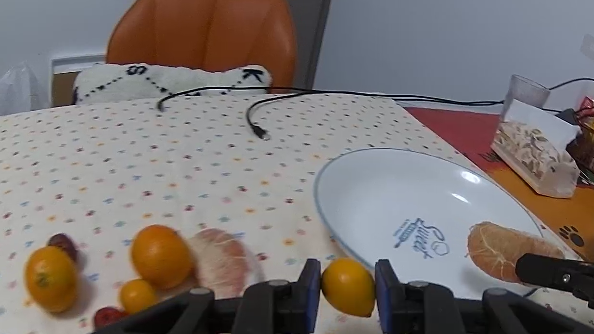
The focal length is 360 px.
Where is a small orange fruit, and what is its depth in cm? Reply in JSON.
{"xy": [348, 292], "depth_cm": 13.3}
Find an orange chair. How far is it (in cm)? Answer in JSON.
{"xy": [205, 35], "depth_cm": 79.4}
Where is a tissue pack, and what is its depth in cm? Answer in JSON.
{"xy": [537, 155], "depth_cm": 46.3}
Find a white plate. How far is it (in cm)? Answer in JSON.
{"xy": [378, 189], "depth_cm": 34.5}
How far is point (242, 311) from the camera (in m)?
0.084
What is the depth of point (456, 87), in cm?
111.1
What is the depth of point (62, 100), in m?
1.168
